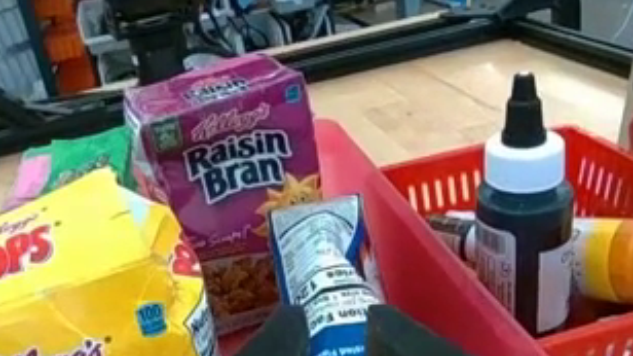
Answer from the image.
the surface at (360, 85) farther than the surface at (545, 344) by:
43.9 cm
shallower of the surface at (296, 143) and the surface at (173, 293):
the surface at (173, 293)
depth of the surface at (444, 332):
25.1 cm
